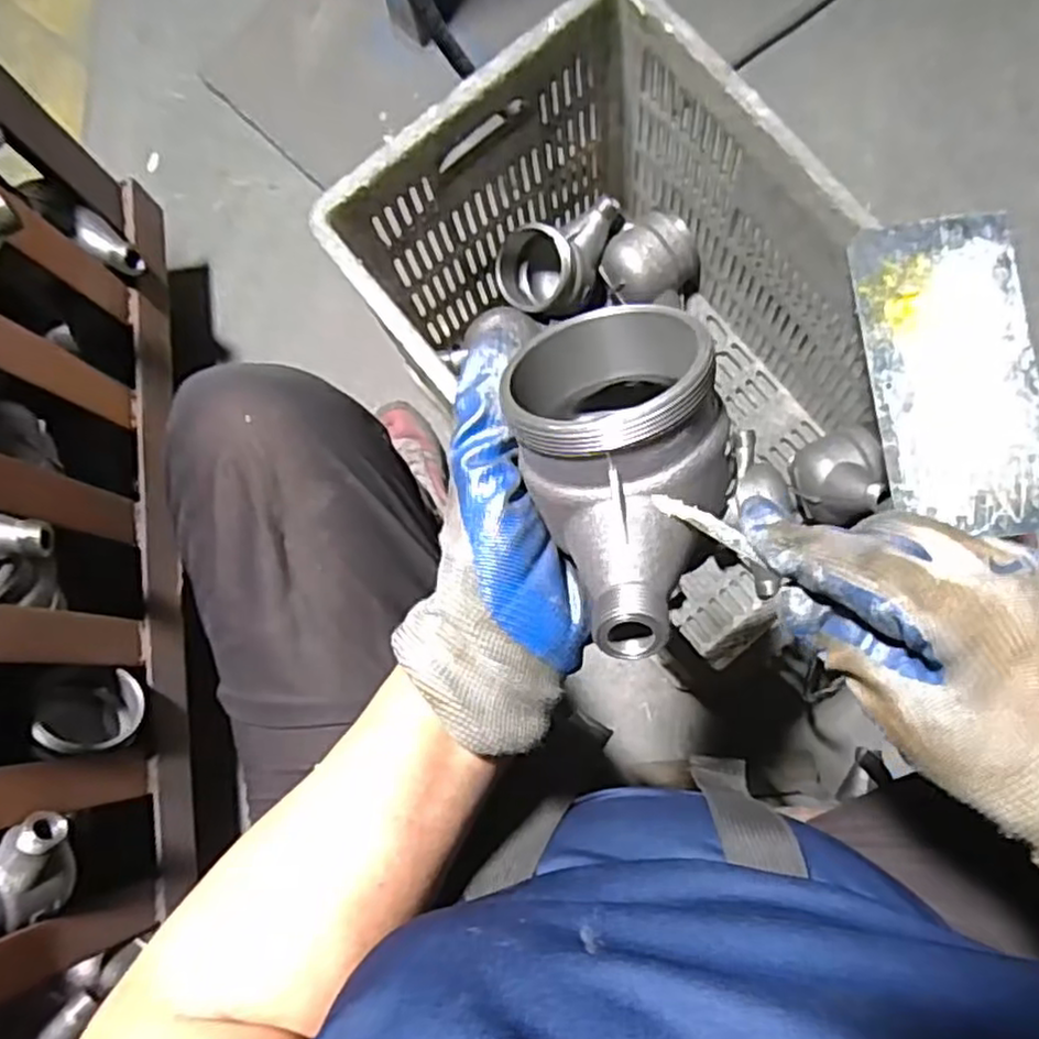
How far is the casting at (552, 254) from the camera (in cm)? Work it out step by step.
Endpoints: (506, 301), (617, 201)
Actual span ≈ 14.7 cm
Apparent span = √((617 - 506)² + (301 - 201)²) = 149 px
Focal length ≈ 750 px
Depth = focal length × actual span / apparent span = 750 × 14.7 / 149 = 74.0 cm
